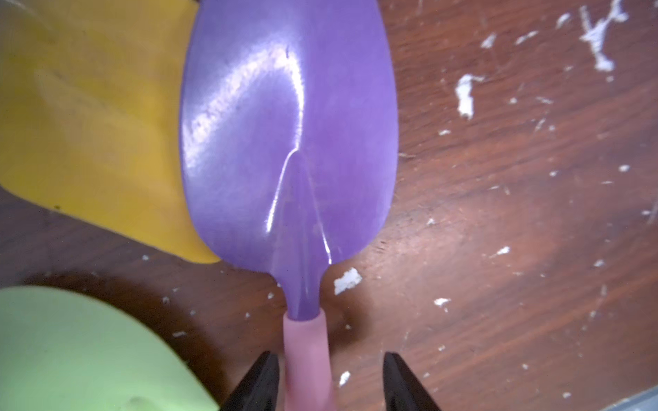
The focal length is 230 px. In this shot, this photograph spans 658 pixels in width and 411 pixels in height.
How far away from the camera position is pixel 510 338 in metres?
0.122

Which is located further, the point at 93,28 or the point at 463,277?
the point at 463,277

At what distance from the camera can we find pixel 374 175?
3.20 inches

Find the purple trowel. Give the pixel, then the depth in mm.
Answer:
[289, 142], 74 mm

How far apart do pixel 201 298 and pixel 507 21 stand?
0.505 feet

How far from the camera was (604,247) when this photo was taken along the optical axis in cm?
12.0

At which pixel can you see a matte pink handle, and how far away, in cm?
[305,358], 8.5 cm

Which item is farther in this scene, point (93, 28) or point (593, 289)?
point (593, 289)

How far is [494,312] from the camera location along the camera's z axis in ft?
0.383

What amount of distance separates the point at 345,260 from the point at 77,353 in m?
0.110

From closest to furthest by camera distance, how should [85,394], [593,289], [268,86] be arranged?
[268,86] < [85,394] < [593,289]

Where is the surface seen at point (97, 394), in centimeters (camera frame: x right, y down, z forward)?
(-9.6, 7.3, 9.1)

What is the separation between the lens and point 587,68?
10.1cm

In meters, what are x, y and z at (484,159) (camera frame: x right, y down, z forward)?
(0.066, -0.018, 0.101)

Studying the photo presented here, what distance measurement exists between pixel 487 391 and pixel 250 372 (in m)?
0.134

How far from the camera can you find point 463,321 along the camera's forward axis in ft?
0.376

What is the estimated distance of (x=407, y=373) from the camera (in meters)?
0.075

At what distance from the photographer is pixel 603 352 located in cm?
13.4

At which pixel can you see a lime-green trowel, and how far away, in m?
(64, 351), 0.086 m

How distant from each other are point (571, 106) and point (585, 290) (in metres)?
0.091

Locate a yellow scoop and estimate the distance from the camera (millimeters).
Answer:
(90, 122), 74 millimeters
